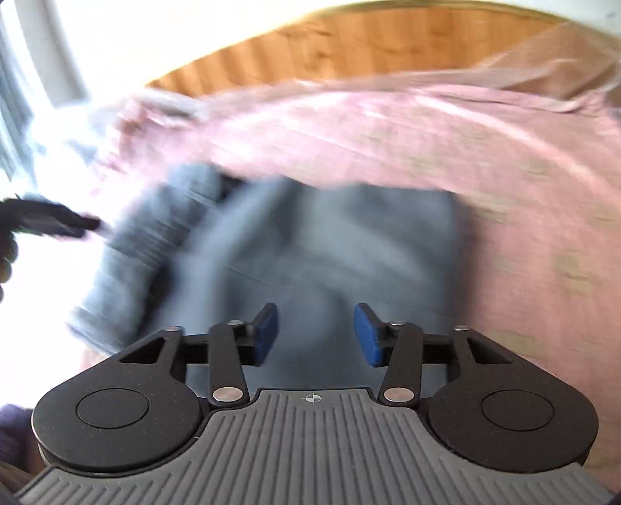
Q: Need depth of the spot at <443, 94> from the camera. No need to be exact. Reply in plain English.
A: The range from the camera to the spot at <443, 94> is 474 mm.
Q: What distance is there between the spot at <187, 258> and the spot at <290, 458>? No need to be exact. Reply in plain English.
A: From the spot at <187, 258> to the spot at <290, 458> it is 327 mm.
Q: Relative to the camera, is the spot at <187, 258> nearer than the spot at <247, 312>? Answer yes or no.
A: No.
